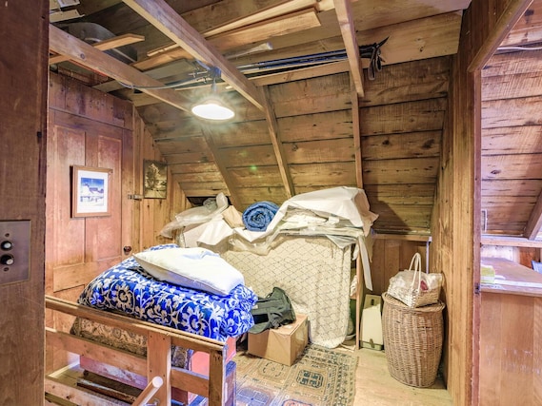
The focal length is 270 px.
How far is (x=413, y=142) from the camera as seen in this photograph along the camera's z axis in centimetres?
213

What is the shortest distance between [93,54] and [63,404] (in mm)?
1769

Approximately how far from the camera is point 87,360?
1435mm

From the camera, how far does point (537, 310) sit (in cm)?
134

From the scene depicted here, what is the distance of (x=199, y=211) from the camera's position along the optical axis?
305 cm

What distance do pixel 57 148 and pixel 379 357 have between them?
3.01 meters

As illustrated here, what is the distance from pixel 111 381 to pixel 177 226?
1637 millimetres

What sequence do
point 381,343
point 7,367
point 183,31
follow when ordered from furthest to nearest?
1. point 381,343
2. point 183,31
3. point 7,367

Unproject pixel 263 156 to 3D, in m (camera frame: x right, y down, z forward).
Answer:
(-0.07, -0.45, 2.63)

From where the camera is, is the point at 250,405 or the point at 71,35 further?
the point at 250,405

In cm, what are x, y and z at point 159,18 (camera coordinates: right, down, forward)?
(-45, -75, 112)

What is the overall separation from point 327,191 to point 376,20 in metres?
1.32

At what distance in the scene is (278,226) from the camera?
250cm

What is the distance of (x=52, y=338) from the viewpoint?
4.69 feet

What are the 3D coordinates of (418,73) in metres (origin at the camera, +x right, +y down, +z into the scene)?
(1.03, -0.90, 1.85)

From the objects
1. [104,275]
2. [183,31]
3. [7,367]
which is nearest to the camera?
[7,367]

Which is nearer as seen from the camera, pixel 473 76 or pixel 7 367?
pixel 7 367

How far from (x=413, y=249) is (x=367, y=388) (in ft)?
4.62

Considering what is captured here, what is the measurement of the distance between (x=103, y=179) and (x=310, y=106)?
6.07ft

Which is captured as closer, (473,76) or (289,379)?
(473,76)

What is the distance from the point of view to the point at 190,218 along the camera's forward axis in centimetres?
292

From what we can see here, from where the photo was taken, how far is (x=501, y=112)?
1.72 metres

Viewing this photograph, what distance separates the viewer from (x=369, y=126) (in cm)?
218
